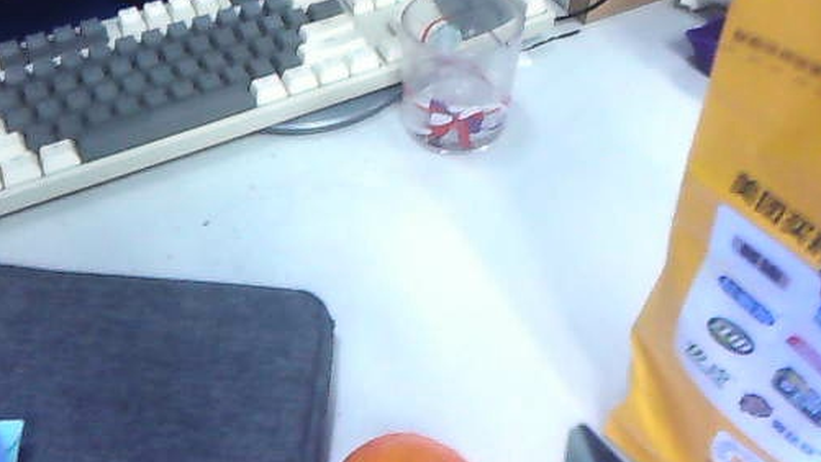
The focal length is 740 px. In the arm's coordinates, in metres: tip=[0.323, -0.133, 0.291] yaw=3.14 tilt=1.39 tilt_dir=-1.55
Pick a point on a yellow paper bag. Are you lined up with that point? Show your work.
Yellow paper bag: pixel (739, 416)
Where the gripper would land, going straight down: below the image
Error right in the image ≈ 0.129 m
Error up in the image ≈ 0.090 m
Image right, in the arm's axes = (cos(yaw), sin(yaw)) = (cos(3.14), sin(3.14)) = (-1.000, 0.002)
Image up, in the arm's axes = (-sin(yaw), cos(yaw)) = (-0.002, -1.000)
Move = error right × image right + error up × image up = 0.129 × (-1.000, 0.002) + 0.090 × (-0.002, -1.000) = (-0.129, -0.090) m
Goal = tip + move = (0.323, -0.133) + (-0.129, -0.090) = (0.194, -0.223) m
Length of the move = √((-0.129)² + (-0.090)²) = 0.157 m
Lined up (within 0.02 m)? 0.157 ≥ 0.02, so no
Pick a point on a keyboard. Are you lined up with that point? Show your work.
Keyboard: pixel (69, 108)
Where the gripper would land, going straight down: below the image
Error right in the image ≈ -0.203 m
Error up in the image ≈ 0.346 m
Image right, in the arm's axes = (cos(yaw), sin(yaw)) = (cos(3.14), sin(3.14)) = (-1.000, 0.002)
Image up, in the arm's axes = (-sin(yaw), cos(yaw)) = (-0.002, -1.000)
Move = error right × image right + error up × image up = -0.203 × (-1.000, 0.002) + 0.346 × (-0.002, -1.000) = (0.202, -0.346) m
Goal = tip + move = (0.323, -0.133) + (0.202, -0.346) = (0.525, -0.479) m
Length of the move = √(0.202² + (-0.346)²) = 0.401 m
Lined up (within 0.02 m)? 0.401 ≥ 0.02, so no
